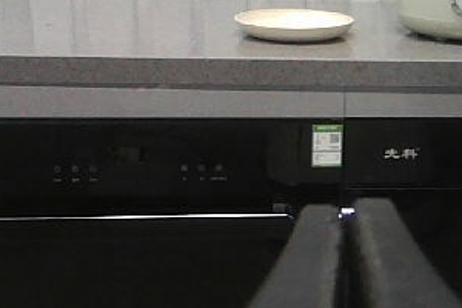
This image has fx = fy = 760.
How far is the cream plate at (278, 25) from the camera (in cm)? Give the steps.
Physical size ~ 17.4 cm
Endpoints: (239, 25), (350, 25)
Apparent size = 350 - 239 = 111 px
Depth = focal length * physical size / apparent size = 760 * 17.4 / 111 = 119.1 cm
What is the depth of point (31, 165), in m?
1.015
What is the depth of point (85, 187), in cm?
102.3
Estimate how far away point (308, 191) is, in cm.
112.5
